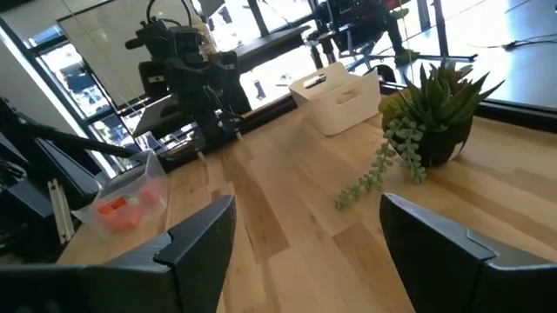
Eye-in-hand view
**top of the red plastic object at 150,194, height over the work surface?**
Its top is 2.3 inches up.

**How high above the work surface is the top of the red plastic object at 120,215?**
It reaches 2.6 inches.

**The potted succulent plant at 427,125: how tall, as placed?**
It's 4.4 inches tall.

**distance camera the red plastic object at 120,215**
The camera is 19.7 inches from the red plastic object at 120,215.

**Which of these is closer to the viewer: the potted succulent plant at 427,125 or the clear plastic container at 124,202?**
The potted succulent plant, it seems.

